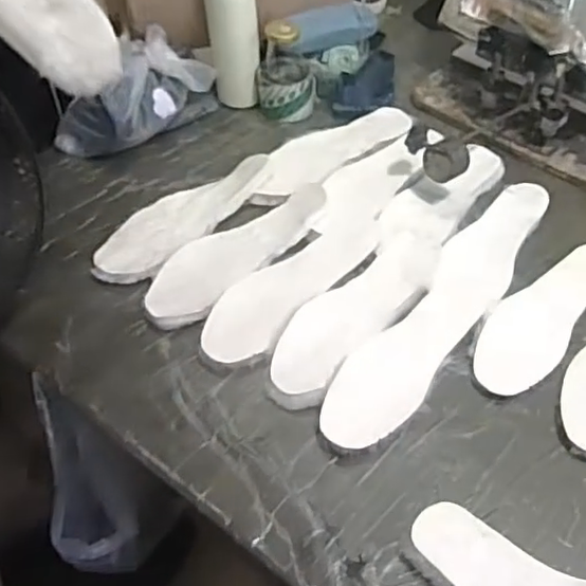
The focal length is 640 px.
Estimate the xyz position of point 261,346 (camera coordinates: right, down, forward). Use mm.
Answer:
(-30, 60, 710)

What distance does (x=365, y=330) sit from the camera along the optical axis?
27.59 inches

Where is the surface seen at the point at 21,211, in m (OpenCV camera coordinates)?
(-0.267, -0.078, 0.723)

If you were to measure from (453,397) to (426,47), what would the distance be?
2.326 ft

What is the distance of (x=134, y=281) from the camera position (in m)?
0.80

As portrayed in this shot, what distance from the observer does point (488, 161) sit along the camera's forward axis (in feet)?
2.90

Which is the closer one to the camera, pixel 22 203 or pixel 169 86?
pixel 22 203

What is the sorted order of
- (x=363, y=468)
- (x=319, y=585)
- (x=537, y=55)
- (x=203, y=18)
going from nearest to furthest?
(x=319, y=585)
(x=363, y=468)
(x=537, y=55)
(x=203, y=18)

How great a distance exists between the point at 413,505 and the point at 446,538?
0.05 m

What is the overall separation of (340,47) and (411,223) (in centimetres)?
35.7

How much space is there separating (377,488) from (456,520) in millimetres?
85

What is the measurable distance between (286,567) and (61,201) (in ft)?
1.86

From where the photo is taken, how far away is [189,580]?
1.20 metres

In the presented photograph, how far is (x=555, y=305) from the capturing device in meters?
0.72

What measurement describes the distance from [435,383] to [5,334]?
0.47 metres

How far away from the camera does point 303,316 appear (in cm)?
71.7

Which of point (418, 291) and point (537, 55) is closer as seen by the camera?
point (418, 291)

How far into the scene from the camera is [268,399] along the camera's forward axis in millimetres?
678

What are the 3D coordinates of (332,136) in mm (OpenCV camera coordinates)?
(62, -219, 947)

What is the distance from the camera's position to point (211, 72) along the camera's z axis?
39.01 inches

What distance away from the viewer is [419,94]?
3.364ft

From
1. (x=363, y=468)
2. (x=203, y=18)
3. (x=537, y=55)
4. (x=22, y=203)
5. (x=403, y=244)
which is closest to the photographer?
(x=363, y=468)
